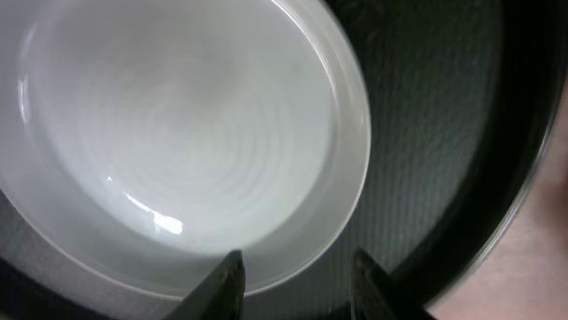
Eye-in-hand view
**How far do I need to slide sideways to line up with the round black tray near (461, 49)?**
right by 7.7 centimeters

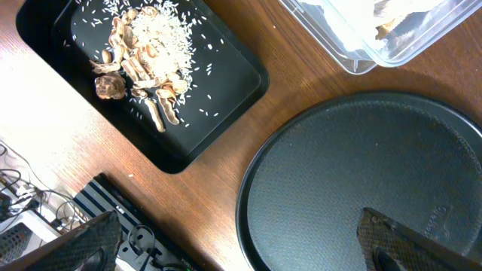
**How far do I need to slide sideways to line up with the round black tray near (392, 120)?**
right by 19.8 centimeters

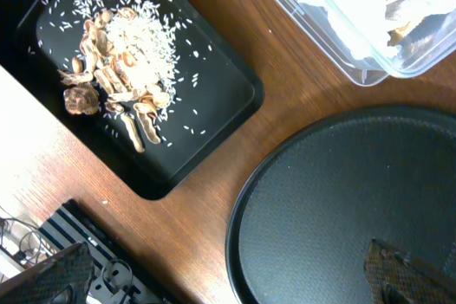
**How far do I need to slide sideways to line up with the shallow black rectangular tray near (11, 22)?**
left by 25.0 centimeters

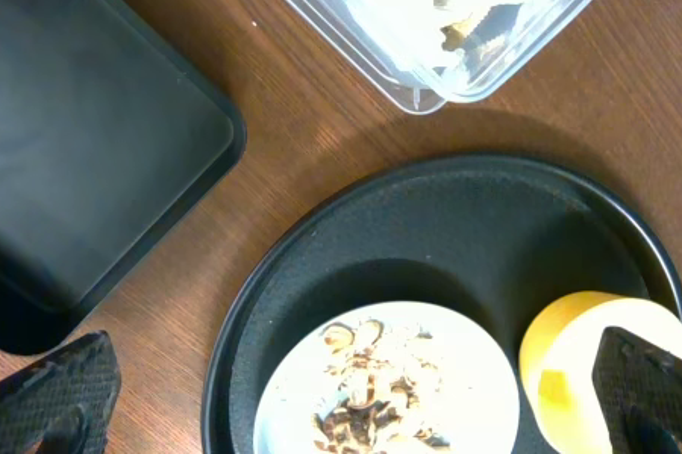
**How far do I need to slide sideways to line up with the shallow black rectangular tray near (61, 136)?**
left by 17.9 centimeters

